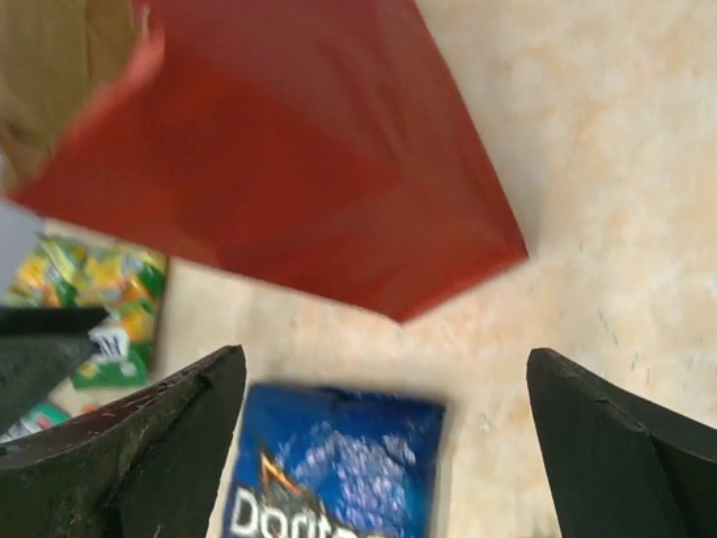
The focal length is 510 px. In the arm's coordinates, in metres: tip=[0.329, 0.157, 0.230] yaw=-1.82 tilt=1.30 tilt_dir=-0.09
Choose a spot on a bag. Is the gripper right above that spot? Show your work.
Bag: at (275, 131)
Going straight down, the gripper lands at: (557, 433)
Error right in the image ≈ -0.034 m
Error up in the image ≈ 0.082 m
Image right, in the arm's axes = (cos(yaw), sin(yaw)) = (cos(-1.82), sin(-1.82)) = (-0.247, -0.969)
Image up, in the arm's axes = (-sin(yaw), cos(yaw)) = (0.969, -0.247)
Move = error right × image right + error up × image up = -0.034 × (-0.247, -0.969) + 0.082 × (0.969, -0.247) = (0.088, 0.013) m
Goal = tip + move = (0.329, 0.157) + (0.088, 0.013) = (0.417, 0.170) m
Length of the move = √(0.088² + 0.013²) = 0.089 m
Lined up (within 0.02 m)? 0.089 ≥ 0.02, so no
